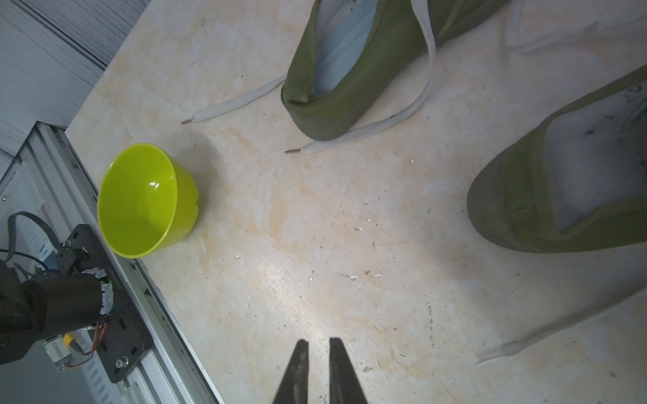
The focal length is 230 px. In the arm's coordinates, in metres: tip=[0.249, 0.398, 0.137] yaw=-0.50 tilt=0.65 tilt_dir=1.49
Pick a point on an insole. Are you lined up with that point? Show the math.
Insole: at (580, 153)
Where the gripper would land, going straight down: (359, 286)
Offset right in the picture ≈ 0.161 m
Offset up in the picture ≈ 0.099 m
Picture right, in the arm's axes = (cos(yaw), sin(yaw)) = (cos(-0.50), sin(-0.50)) = (0.878, -0.479)
Picture up, in the arm's axes = (-sin(yaw), cos(yaw)) = (0.479, 0.878)
Move = offset right × picture right + offset up × picture up = 0.161 × (0.878, -0.479) + 0.099 × (0.479, 0.878) = (0.189, 0.010) m
New position = tip + move = (0.249, 0.398) + (0.189, 0.010) = (0.438, 0.408) m
Distance to move = √(0.189² + 0.010²) = 0.189 m
Lined up (within 0.02 m)? 0.189 ≥ 0.02, so no
